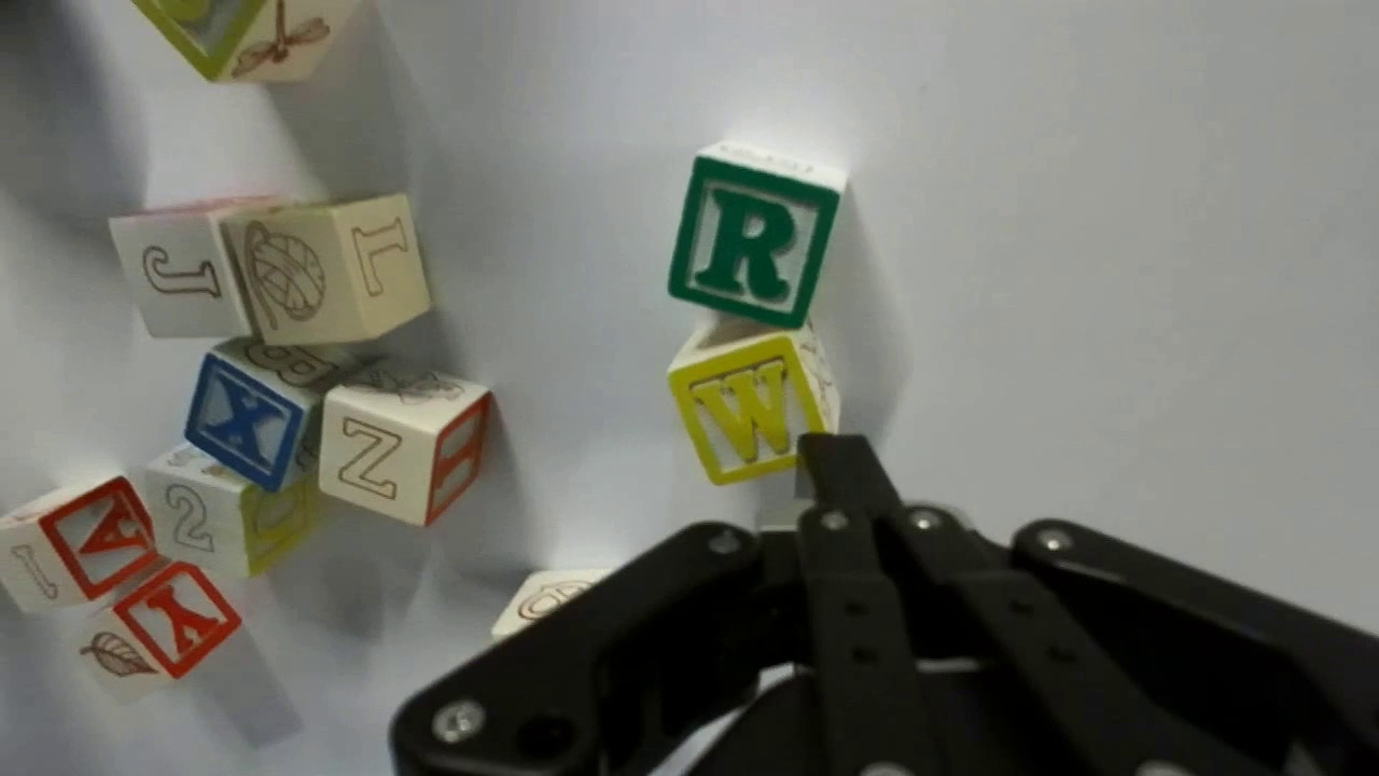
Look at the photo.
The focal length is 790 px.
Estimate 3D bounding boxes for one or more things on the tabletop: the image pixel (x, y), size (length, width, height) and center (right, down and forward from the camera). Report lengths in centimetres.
1. wooden alphabet block: [344, 273]; [3.2, 3.1, 3.2]; [-8.9, -3.2, 20.4] cm
2. wooden alphabet block: [401, 440]; [3.3, 3.0, 3.4]; [-7.4, 1.2, 21.6] cm

